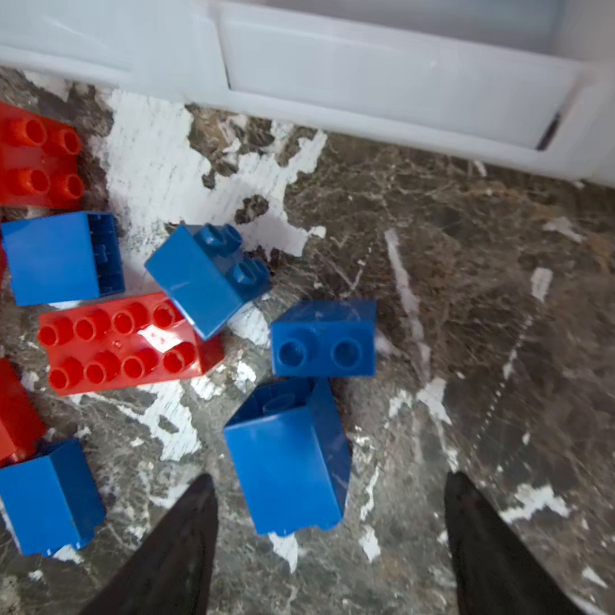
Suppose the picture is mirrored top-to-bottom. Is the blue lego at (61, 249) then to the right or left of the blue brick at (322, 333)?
left

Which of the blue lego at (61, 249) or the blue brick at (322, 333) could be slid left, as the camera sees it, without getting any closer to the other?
the blue lego

